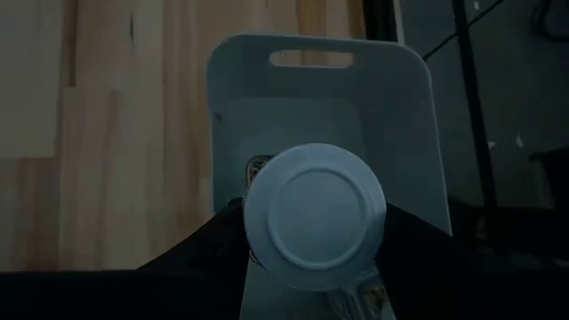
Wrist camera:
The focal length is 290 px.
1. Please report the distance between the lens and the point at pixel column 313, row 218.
I'd say 9.0 cm.
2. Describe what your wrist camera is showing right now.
In a dimly lit view, a pale round object with a raised ring sits between dark gripper fingers, above a pale bin with a slot handle that holds a few items, with a wooden surface to the left.
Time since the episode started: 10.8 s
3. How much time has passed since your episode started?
10.8 seconds have passed since the episode started.
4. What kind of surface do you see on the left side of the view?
It is a light brown wooden surface with visible planks and grain.
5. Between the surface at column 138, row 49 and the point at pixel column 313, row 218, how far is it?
Best guess: 21.1 cm.
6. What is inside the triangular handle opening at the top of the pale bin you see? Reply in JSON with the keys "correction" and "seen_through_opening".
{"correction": "The handle opening is an elongated slot with rounded ends, not a triangle.", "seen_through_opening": "wooden surface"}
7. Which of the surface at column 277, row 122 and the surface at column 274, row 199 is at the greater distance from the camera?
I'd go with the surface at column 277, row 122.
